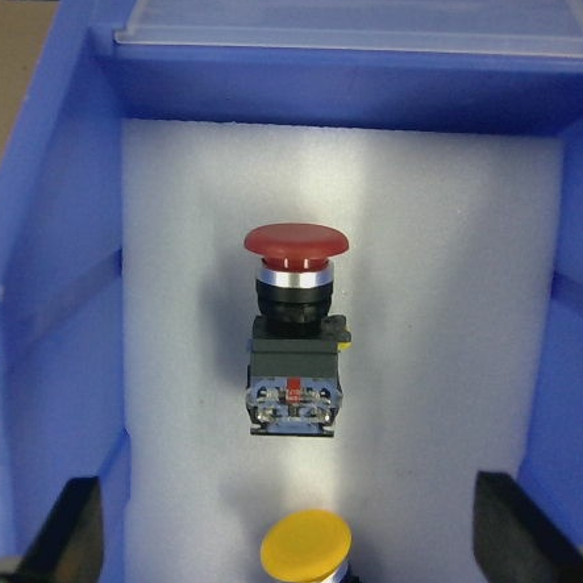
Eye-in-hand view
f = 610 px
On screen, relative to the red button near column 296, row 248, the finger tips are lower.
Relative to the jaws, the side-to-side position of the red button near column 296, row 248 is 0.3 inches right.
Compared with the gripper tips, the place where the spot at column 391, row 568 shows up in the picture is lower.
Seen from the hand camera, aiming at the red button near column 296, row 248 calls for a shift up.
